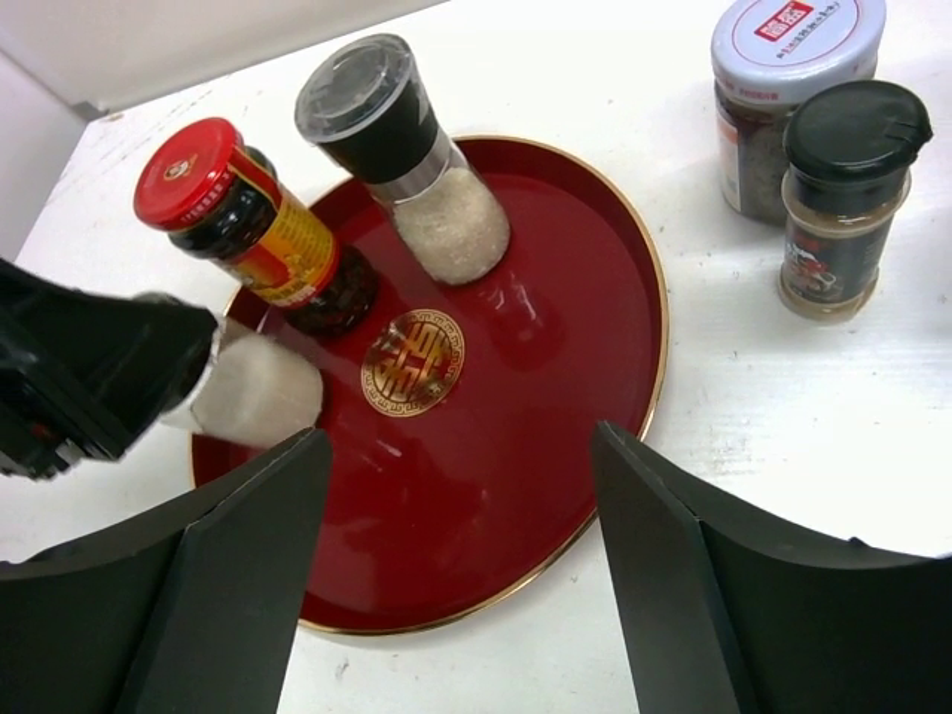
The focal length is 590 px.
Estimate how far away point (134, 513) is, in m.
0.399
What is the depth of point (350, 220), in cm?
42.5
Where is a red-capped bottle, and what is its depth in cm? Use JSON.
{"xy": [210, 189], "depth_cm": 27.2}
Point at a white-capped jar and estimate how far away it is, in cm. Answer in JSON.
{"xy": [778, 51], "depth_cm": 22.6}
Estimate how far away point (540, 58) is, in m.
0.423
